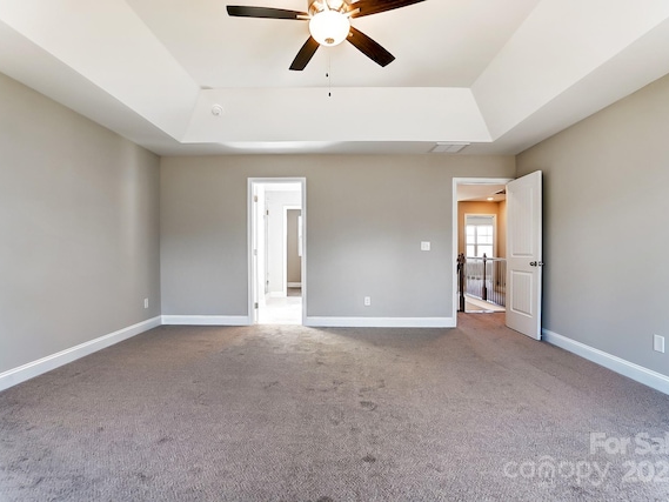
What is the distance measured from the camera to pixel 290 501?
54.1 inches

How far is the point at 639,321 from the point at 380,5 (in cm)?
326

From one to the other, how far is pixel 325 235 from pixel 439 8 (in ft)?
9.33

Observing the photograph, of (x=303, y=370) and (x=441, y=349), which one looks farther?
(x=441, y=349)

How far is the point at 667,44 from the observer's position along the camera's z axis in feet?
6.80

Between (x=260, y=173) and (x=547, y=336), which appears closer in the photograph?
(x=547, y=336)

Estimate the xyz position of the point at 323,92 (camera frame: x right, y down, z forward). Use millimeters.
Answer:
(-121, -1832, 3614)

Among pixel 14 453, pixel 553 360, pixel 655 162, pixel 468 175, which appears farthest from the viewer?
pixel 468 175

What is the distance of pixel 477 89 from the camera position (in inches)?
139

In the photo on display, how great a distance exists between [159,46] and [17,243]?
2.10 metres

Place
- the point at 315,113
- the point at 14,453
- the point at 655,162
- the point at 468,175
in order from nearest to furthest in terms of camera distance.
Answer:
the point at 14,453
the point at 655,162
the point at 315,113
the point at 468,175

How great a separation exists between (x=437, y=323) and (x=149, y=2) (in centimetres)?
464

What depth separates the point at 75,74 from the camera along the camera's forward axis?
2.45 meters

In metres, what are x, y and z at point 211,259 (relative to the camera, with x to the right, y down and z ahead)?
(-1.82, 0.12, 4.61)

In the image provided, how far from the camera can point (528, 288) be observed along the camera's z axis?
398 centimetres

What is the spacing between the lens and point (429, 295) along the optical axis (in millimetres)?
4516

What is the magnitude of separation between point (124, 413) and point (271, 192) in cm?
606

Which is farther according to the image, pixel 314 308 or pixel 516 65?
pixel 314 308

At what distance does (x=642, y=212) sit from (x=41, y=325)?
5313mm

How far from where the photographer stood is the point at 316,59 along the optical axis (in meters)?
3.05

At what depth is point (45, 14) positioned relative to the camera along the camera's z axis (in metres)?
2.05

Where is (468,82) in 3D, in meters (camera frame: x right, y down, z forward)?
(1.51, -1.89, 3.51)

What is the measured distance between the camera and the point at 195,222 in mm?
4602
